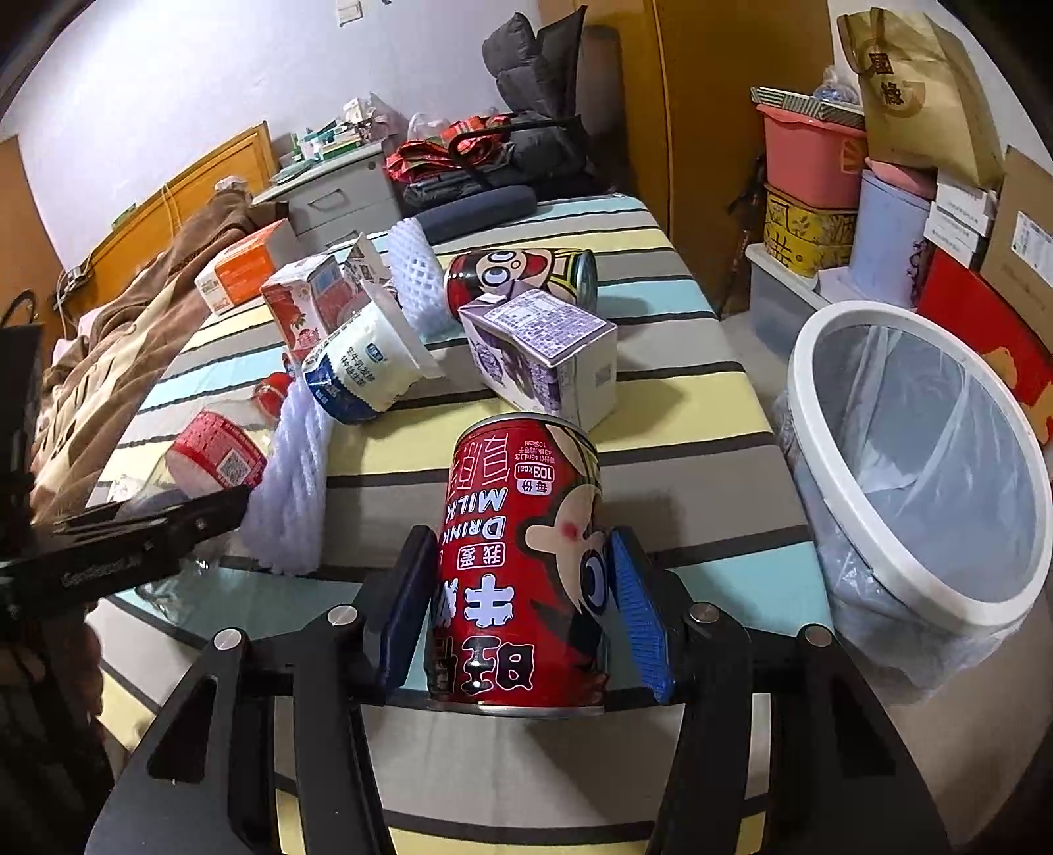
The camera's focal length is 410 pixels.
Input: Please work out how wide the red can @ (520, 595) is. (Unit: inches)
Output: 1.7 in
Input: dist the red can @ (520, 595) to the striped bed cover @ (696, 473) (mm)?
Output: 110 mm
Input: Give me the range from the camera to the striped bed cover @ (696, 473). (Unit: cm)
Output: 16.2 cm
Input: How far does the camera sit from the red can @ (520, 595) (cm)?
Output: 8.5 cm
